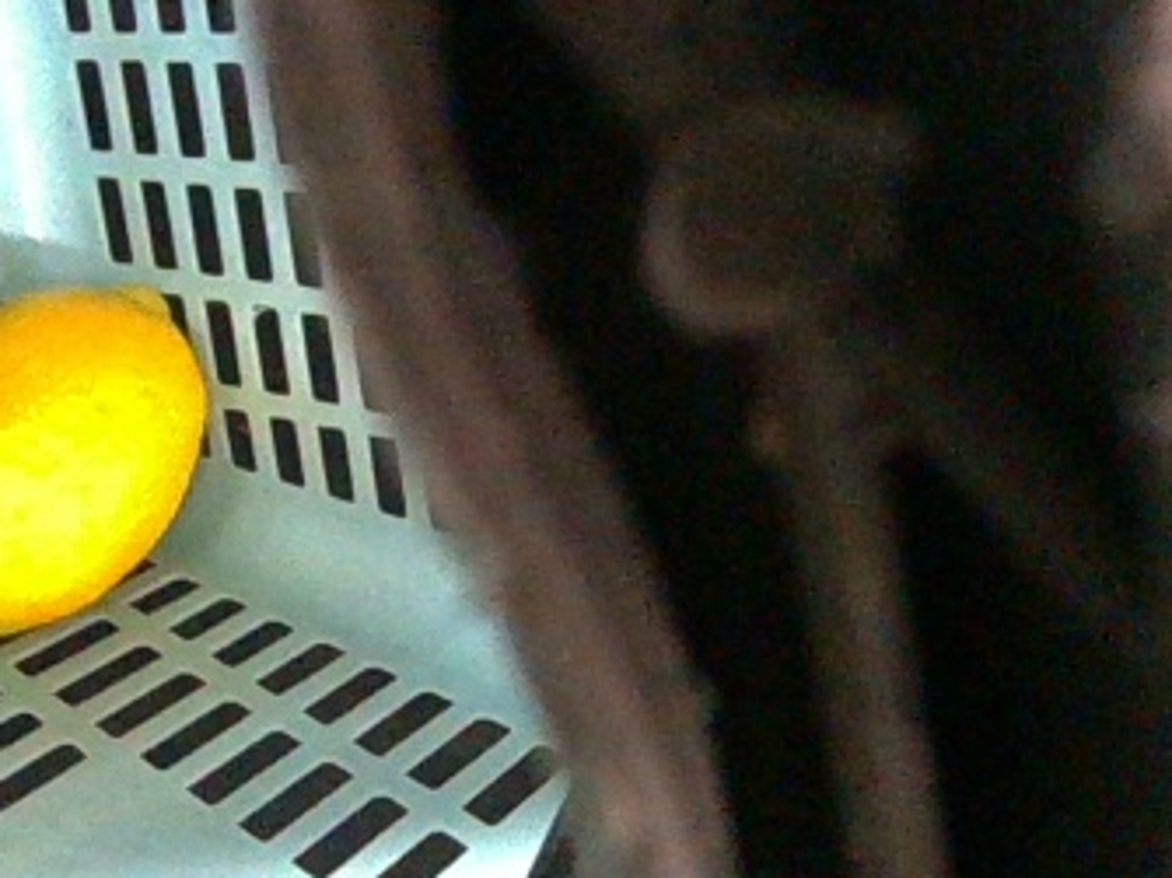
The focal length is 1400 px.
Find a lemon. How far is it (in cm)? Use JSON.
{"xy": [29, 473], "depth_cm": 28.0}
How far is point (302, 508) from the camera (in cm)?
32.1
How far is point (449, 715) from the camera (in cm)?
29.4
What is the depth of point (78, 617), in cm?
30.7
